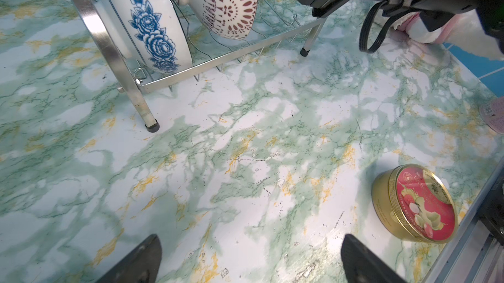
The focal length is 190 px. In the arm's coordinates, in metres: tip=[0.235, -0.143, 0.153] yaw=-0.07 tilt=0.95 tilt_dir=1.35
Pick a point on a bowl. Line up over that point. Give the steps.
Bowl: pixel (142, 5)
Spot straight below the gripper: (222, 240)
Gap right in the image ≈ -0.088 m
Gap up in the image ≈ 0.161 m
Image right, in the arm's axes = (cos(yaw), sin(yaw)) = (cos(-0.07), sin(-0.07)) = (0.998, -0.070)
Image up, in the arm's axes = (-sin(yaw), cos(yaw)) = (0.070, 0.998)
Move = gap right × image right + gap up × image up = -0.088 × (0.998, -0.070) + 0.161 × (0.070, 0.998) = (-0.077, 0.167) m
Target = tip + move = (0.235, -0.143) + (-0.077, 0.167) = (0.158, 0.024) m
Distance to move = √((-0.077)² + 0.167²) = 0.184 m
Lined up already (within 0.02 m)? 0.184 ≥ 0.02, so no
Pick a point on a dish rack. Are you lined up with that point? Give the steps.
Dish rack: pixel (276, 26)
Spot straight below the gripper: (222, 240)
Gap right in the image ≈ 0.091 m
Gap up in the image ≈ 0.381 m
Image right, in the arm's axes = (cos(yaw), sin(yaw)) = (cos(-0.07), sin(-0.07)) = (0.998, -0.070)
Image up, in the arm's axes = (-sin(yaw), cos(yaw)) = (0.070, 0.998)
Move = gap right × image right + gap up × image up = 0.091 × (0.998, -0.070) + 0.381 × (0.070, 0.998) = (0.117, 0.374) m
Target = tip + move = (0.235, -0.143) + (0.117, 0.374) = (0.352, 0.231) m
Distance to move = √(0.117² + 0.374²) = 0.392 m
Lined up (within 0.02 m)? 0.392 ≥ 0.02, so no
